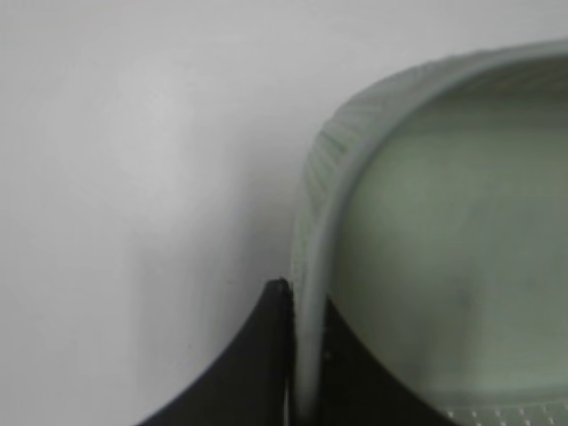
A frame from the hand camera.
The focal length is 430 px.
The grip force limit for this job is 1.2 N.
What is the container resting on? The container is on a pale, plain surface.
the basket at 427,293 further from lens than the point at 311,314 yep
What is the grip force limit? 1.2 N
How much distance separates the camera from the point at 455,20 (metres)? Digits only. 0.22
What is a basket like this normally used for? Holding and storing small items
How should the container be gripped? Gently pinch its rim
